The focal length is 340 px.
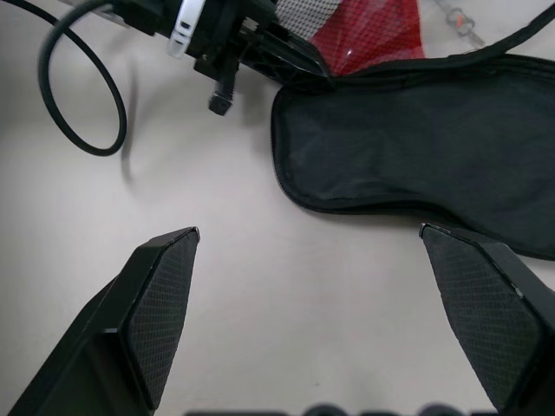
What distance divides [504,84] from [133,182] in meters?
0.280

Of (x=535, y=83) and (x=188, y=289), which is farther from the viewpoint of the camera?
(x=535, y=83)

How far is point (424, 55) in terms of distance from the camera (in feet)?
0.886

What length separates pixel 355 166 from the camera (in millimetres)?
226

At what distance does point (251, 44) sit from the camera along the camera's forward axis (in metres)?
0.206

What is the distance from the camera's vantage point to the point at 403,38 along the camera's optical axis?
0.868ft

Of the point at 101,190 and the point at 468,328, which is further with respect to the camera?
the point at 101,190

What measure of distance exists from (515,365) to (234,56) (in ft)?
0.670

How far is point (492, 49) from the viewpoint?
251 mm

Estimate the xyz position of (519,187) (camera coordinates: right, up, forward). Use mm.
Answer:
(159, 13, 218)

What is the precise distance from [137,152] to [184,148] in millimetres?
33

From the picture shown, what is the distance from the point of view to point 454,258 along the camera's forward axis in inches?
3.38

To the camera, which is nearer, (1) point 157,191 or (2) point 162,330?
(2) point 162,330

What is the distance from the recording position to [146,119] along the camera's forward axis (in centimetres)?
24.9

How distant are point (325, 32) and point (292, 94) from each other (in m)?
0.058

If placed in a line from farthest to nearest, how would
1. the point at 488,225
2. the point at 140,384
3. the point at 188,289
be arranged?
the point at 488,225, the point at 188,289, the point at 140,384

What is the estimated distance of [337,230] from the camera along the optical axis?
0.227 metres

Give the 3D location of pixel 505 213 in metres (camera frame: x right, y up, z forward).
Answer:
(0.146, -0.004, 0.212)

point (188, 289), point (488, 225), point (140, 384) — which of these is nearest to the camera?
point (140, 384)

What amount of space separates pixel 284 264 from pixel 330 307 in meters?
0.038

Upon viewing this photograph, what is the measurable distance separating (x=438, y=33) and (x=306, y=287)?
240 mm

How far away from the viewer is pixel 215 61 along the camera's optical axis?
208 millimetres

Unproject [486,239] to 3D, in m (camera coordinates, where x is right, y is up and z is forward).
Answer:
(0.051, -0.008, 0.080)
